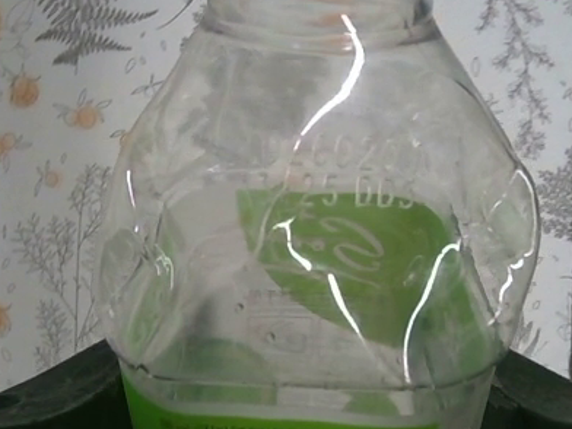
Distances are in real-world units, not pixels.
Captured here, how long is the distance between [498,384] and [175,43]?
315mm

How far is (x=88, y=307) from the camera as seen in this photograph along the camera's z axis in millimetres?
340

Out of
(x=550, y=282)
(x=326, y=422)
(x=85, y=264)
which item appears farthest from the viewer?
(x=85, y=264)

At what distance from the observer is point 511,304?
1.064 ft

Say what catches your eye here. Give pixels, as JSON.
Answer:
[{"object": "clear bottle", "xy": [320, 312]}]

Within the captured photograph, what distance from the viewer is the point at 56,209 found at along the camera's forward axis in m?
0.347

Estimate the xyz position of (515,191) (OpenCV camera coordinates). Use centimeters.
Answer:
(13.3, -1.3, 32.7)

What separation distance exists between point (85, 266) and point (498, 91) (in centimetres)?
26.3

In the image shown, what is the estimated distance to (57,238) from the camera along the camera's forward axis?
345 mm

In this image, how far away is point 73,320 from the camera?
1.114 ft

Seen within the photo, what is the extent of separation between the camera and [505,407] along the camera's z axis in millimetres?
69

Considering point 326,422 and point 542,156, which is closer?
point 326,422

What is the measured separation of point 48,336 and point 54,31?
7.34 inches

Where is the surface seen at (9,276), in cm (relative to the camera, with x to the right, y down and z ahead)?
(-16.6, 3.7, 34.6)

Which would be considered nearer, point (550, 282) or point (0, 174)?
point (550, 282)

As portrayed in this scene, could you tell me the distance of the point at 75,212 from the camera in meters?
0.345

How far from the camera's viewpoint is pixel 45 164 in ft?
1.148

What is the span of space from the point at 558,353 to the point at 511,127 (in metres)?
0.130
